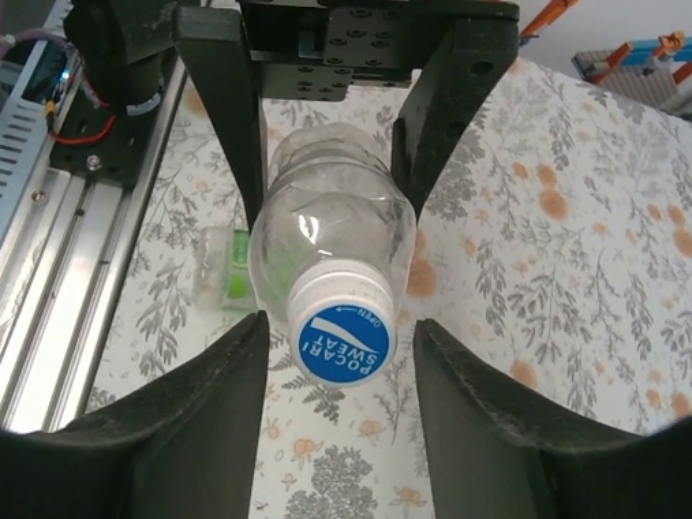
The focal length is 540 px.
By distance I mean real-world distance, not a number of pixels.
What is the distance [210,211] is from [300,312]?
36.0cm

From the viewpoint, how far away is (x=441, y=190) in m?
0.580

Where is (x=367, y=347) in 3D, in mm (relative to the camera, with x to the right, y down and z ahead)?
(6, 24, 144)

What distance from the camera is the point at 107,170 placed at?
1.485 feet

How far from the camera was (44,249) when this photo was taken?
0.418 m

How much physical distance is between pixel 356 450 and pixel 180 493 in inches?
15.16

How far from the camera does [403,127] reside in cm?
24.2

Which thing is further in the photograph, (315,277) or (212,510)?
(315,277)

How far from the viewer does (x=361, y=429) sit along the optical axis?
444mm

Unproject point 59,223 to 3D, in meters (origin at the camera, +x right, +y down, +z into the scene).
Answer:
(-0.231, -0.029, 0.431)

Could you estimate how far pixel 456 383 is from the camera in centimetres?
9.6

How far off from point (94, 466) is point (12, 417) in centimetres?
39.0

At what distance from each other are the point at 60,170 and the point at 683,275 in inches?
27.32

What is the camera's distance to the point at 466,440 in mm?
86

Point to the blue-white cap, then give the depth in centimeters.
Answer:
(341, 332), 14.1 centimeters

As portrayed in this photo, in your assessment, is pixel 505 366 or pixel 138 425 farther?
pixel 505 366

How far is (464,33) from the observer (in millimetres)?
169

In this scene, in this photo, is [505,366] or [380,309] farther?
[505,366]
